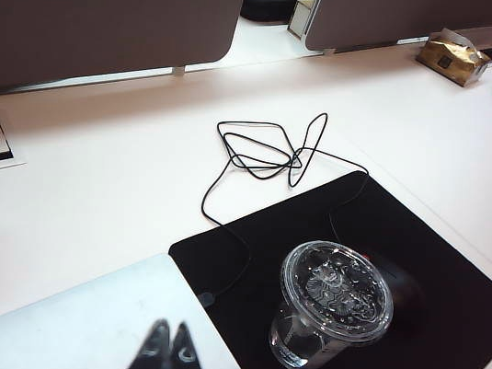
[request] Fingertips to the cup near column 337, row 306, what's the distance in metres? Digits only.
[reply] 0.281
